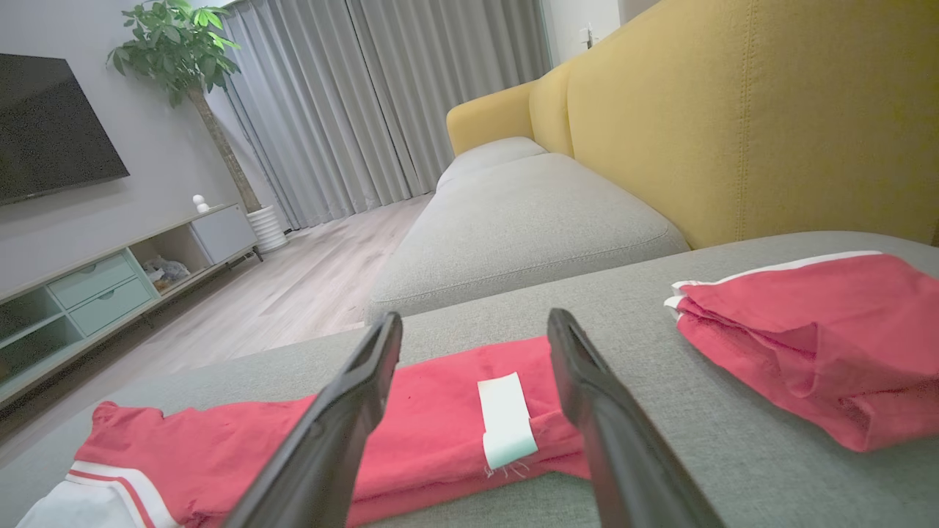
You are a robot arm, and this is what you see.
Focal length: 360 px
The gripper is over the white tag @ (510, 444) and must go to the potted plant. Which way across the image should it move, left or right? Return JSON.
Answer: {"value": "left"}
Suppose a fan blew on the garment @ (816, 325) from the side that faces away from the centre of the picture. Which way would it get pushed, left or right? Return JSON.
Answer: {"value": "left"}
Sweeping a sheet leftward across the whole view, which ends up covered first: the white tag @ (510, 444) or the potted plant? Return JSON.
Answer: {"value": "the white tag"}
